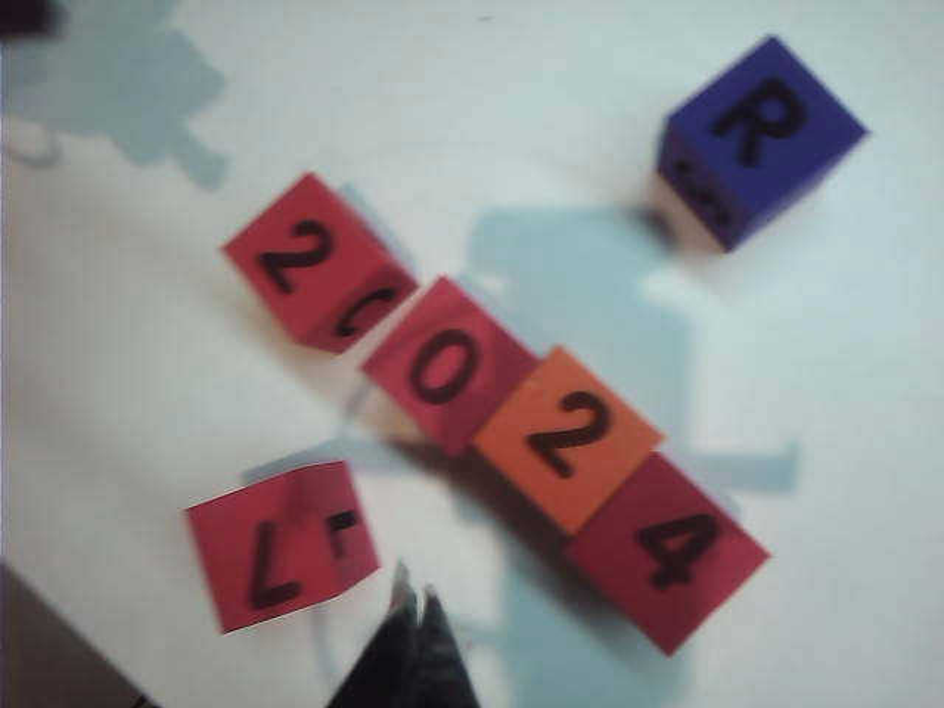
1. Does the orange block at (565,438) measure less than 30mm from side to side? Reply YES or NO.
NO
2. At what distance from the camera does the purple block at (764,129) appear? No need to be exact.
242mm
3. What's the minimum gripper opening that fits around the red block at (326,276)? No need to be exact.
65mm
